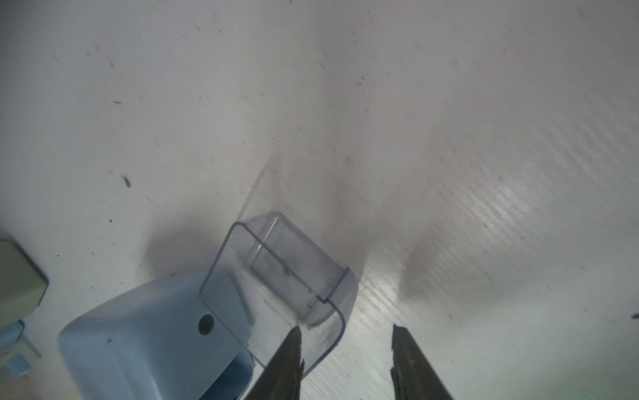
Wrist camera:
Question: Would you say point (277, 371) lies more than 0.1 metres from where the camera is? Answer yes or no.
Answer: no

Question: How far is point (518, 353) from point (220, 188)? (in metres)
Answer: 0.160

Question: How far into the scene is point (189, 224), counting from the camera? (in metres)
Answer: 0.131

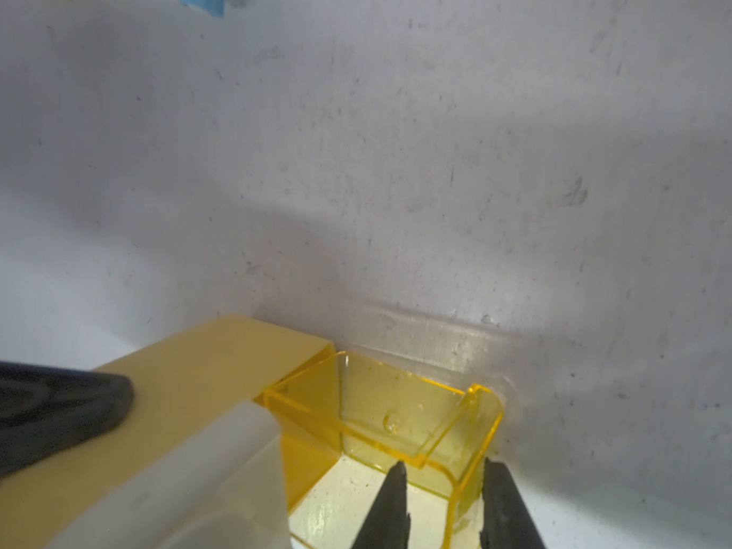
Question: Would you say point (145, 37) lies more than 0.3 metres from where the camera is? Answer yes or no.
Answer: no

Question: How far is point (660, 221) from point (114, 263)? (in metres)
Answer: 0.211

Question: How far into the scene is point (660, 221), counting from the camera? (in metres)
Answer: 0.069

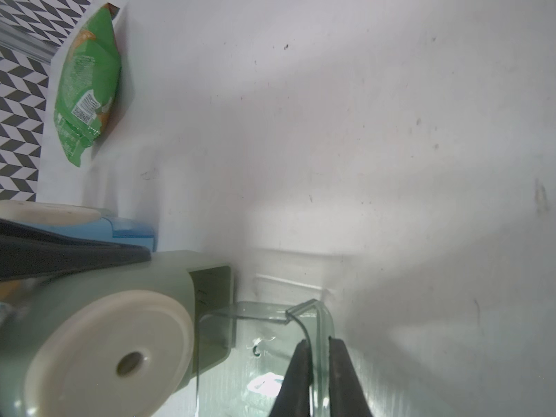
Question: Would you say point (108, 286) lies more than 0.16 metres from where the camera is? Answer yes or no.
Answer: no

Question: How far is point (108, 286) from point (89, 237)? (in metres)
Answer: 0.087

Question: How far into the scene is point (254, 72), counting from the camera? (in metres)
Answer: 0.151

